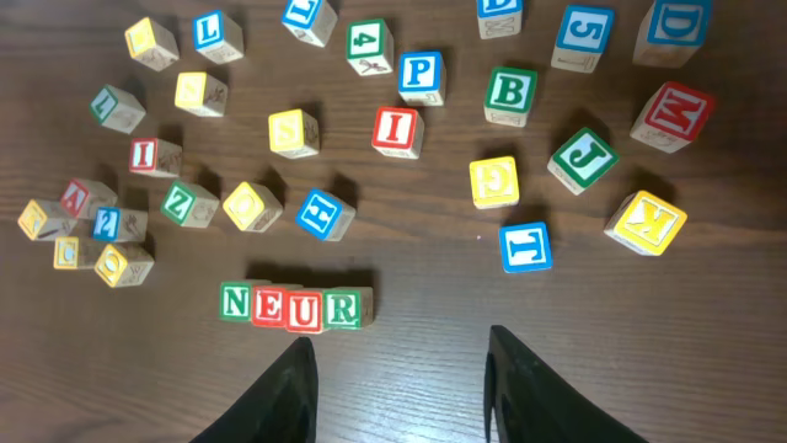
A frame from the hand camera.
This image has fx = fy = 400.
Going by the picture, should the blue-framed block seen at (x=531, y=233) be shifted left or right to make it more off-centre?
right
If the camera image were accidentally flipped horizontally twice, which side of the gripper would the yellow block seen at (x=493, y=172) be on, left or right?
right
